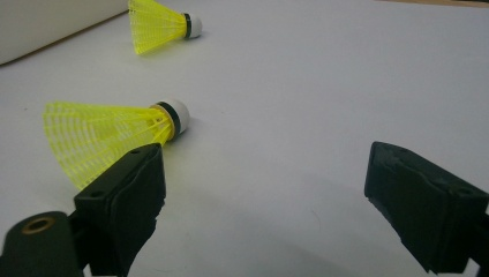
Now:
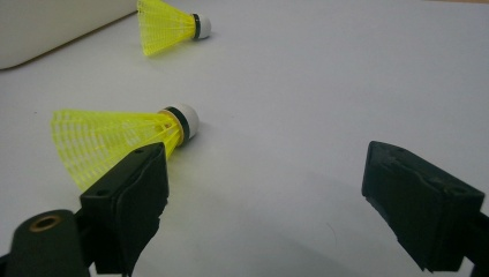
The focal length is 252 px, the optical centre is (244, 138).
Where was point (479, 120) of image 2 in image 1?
[454, 115]
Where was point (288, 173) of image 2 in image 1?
[275, 165]
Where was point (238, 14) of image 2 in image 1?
[229, 14]
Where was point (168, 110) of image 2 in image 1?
[160, 105]
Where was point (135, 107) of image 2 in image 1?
[127, 104]
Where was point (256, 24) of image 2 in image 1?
[247, 24]
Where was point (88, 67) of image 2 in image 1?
[79, 65]
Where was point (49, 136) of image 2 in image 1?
[40, 132]
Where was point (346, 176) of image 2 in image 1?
[330, 167]
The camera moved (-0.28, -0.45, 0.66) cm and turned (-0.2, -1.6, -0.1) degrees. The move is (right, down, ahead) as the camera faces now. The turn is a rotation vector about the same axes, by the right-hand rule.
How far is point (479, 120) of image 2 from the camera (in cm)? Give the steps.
In image 1: (454, 115)
Lens distortion: small
With the camera's turn undone = (454, 115) rotated by (0.2, 1.6, 0.1) degrees = (466, 114)
Parallax in x = 466 - 479 = -13 px
Pixels from centre = 466 - 244 = 222 px
Depth = (focal length · move right - pixels from centre · move ahead) / parallax = (252 · (-0.28) - 222 · 0.66) / (-13) = (-70.56 - 146.52) / (-13) = -217.08 / (-13) = 16.7 cm
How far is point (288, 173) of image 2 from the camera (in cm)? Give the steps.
In image 1: (275, 165)
Lens distortion: small
With the camera's turn undone = (275, 165) rotated by (0.2, 1.6, 0.1) degrees = (282, 164)
Parallax in y = 164 - 173 = -9 px, too small to triangulate
Estimated depth ≈ 15.4 cm
